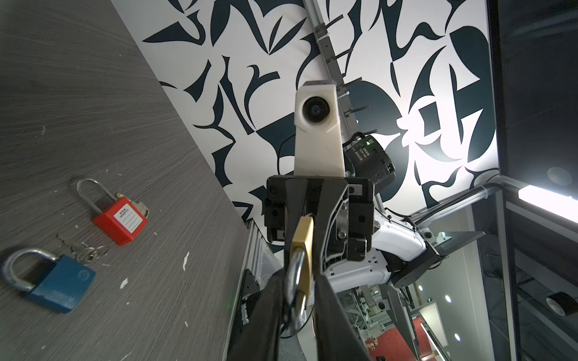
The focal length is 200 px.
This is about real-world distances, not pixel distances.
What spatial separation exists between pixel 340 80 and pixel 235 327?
0.625 m

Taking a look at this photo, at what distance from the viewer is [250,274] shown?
20.97 inches

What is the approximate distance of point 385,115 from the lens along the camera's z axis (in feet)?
2.167

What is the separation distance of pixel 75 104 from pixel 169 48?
0.358 meters

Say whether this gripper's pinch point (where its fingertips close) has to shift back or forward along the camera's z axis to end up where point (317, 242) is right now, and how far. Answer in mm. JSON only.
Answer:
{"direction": "forward", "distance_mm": 20}

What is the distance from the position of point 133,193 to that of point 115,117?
0.129 m

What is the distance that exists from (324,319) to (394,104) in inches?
27.90

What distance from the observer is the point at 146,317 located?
25.5 centimetres

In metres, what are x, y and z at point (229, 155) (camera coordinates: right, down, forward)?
(-0.218, -0.052, 0.659)

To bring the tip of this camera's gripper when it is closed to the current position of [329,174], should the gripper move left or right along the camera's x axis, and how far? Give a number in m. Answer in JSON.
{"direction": "right", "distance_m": 0.032}

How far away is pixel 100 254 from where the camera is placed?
9.32 inches

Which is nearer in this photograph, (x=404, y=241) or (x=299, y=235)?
(x=299, y=235)

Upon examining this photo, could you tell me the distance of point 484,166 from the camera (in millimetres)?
751

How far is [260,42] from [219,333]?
64.9 cm

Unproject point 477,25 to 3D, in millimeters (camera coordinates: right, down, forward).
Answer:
(542, -412, 602)

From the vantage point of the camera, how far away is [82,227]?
0.230 metres

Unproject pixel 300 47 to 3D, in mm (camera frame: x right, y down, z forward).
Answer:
(12, -337, 583)

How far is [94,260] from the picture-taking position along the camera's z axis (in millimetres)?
227

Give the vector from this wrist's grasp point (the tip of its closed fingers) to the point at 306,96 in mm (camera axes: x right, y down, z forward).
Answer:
(8, -105, 59)

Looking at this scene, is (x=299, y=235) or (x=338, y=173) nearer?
(x=299, y=235)

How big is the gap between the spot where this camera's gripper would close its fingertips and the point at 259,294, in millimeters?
417

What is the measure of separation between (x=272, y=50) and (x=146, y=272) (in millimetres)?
563

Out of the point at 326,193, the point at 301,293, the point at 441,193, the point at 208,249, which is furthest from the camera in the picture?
the point at 441,193

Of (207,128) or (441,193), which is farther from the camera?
(441,193)

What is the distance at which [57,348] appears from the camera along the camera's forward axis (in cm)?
17.7

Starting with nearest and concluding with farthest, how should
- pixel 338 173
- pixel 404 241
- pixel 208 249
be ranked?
pixel 338 173, pixel 404 241, pixel 208 249

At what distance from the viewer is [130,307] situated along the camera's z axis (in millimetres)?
244
